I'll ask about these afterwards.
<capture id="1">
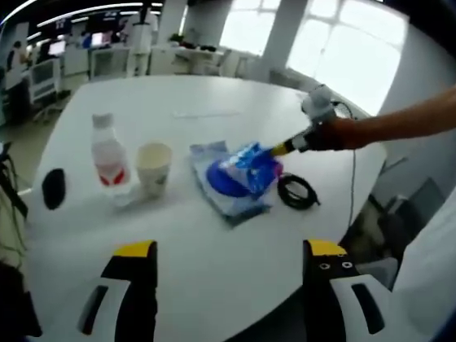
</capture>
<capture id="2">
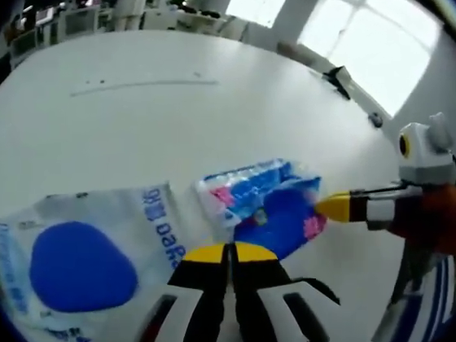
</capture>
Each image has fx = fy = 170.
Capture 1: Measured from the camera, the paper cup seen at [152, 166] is 0.272 metres away.
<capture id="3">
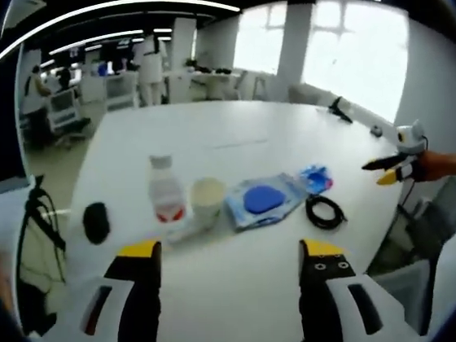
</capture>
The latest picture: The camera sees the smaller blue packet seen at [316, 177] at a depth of 0.497 metres.
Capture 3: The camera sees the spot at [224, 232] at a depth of 0.326 metres.
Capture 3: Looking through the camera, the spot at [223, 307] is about 0.204 metres away.
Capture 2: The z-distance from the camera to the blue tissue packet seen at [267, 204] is 0.173 metres.
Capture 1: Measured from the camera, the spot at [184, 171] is 0.379 metres away.
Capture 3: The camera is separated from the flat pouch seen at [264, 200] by 0.396 metres.
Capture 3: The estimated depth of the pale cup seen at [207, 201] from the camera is 0.290 metres.
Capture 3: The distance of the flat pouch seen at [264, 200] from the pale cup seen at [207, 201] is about 0.161 metres.
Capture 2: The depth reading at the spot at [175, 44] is 0.449 metres.
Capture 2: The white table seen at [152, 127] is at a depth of 0.199 metres.
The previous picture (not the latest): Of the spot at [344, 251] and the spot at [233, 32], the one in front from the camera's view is the spot at [344, 251].
